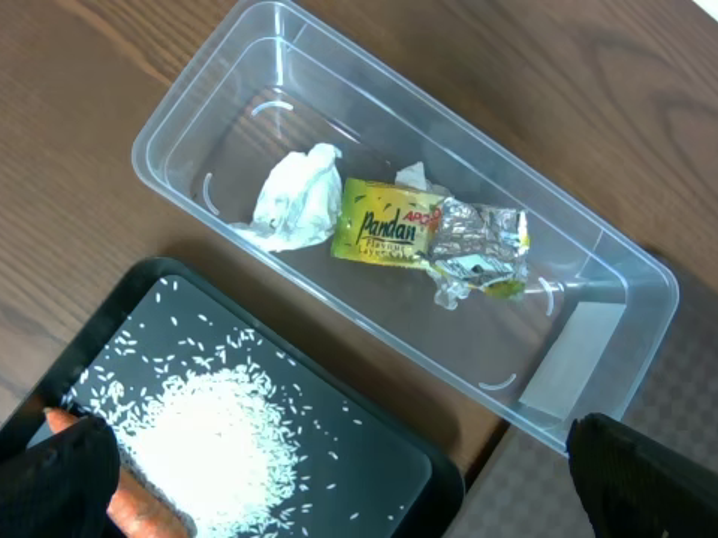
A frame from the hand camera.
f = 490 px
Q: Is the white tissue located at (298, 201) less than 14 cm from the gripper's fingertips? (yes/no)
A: no
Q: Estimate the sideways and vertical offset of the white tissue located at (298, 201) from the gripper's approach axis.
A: 2.8 cm to the left and 3.0 cm down
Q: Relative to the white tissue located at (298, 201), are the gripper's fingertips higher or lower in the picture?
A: lower
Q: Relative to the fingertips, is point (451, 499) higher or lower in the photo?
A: lower
